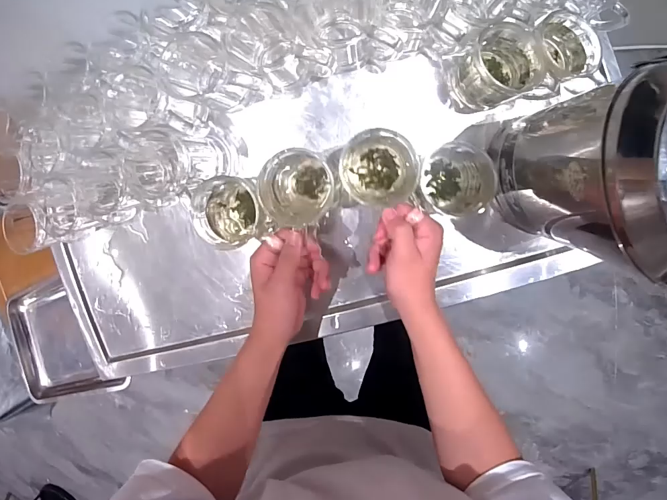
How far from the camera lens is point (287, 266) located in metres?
0.41

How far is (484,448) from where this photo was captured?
1.180 feet

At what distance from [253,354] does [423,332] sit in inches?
6.88

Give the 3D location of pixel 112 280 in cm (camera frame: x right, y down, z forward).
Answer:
(-33.3, 4.2, 55.9)

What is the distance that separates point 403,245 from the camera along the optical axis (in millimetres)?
391

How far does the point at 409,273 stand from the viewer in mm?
398

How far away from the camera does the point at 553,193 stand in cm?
44.4

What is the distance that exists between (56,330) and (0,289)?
0.20 metres

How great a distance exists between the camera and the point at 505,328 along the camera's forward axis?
1317 millimetres

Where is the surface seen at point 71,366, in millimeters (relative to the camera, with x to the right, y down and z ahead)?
(-629, 275, 820)

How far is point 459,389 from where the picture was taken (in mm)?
383

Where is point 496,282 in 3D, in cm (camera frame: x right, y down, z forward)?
(21.2, 3.9, 50.5)

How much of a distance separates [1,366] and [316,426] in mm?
915

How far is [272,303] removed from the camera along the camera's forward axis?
0.41m

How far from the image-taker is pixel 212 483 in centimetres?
36.0

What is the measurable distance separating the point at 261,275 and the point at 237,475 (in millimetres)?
217

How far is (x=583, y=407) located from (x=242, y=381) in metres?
1.51
